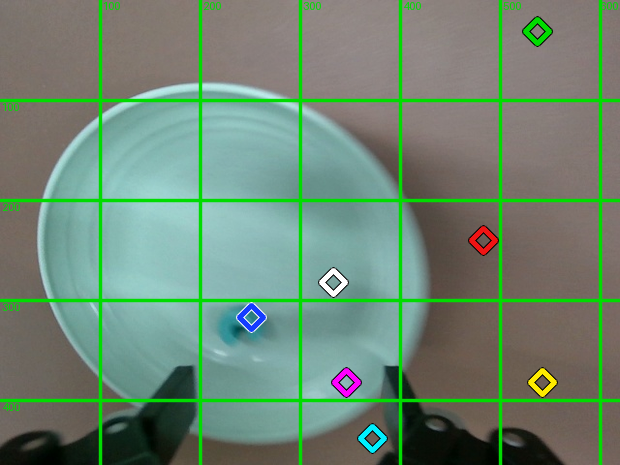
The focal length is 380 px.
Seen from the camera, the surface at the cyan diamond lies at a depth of 24.4 cm.
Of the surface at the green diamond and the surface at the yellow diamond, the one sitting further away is the surface at the yellow diamond.
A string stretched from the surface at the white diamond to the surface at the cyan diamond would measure 11.8 cm.
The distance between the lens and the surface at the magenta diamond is 21.1 cm.
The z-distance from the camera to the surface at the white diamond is 20.4 cm.
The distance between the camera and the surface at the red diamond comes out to 19.4 cm.
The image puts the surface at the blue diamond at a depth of 21.3 cm.
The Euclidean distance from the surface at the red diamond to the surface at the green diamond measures 9.7 cm.
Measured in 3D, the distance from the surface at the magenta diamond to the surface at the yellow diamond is 11.6 cm.
